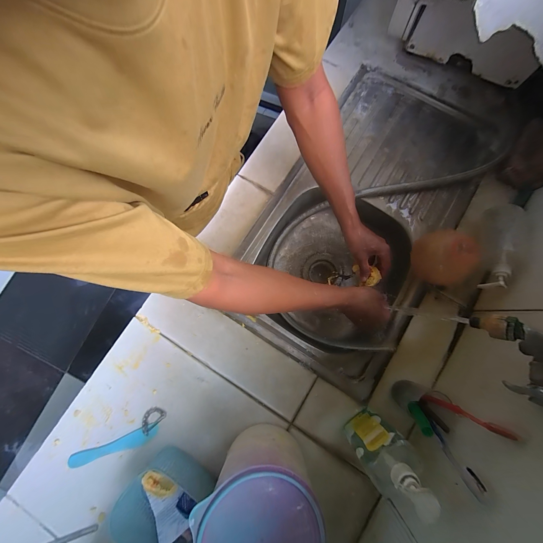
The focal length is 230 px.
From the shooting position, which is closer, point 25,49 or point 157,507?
point 25,49

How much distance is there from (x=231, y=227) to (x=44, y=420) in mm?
1496

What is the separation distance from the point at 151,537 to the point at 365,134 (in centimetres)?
92.2

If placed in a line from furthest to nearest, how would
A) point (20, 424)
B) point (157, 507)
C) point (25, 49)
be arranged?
point (20, 424), point (157, 507), point (25, 49)

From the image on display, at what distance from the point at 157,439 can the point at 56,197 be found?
493 millimetres

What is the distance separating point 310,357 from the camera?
485mm

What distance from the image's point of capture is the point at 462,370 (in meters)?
0.429

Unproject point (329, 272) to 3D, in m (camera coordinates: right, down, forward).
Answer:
(0.166, 0.002, 0.664)

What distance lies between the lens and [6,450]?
1.131 metres

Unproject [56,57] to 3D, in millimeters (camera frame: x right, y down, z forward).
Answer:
(-117, -116, 125)

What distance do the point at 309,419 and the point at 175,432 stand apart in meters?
0.266

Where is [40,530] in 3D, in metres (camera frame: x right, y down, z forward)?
(-0.429, 0.481, 0.429)

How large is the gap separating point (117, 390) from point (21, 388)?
1274mm

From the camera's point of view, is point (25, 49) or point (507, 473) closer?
point (25, 49)

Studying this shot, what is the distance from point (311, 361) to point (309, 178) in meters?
0.419

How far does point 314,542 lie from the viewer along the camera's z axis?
300mm

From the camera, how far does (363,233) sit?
0.460m

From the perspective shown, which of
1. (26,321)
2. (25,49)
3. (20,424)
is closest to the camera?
(25,49)

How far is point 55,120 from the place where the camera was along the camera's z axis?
13.3 cm

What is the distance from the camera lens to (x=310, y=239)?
25.32 inches

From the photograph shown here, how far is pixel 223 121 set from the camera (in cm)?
28.8

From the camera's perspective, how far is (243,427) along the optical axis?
1.502 feet

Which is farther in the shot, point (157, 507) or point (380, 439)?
point (157, 507)
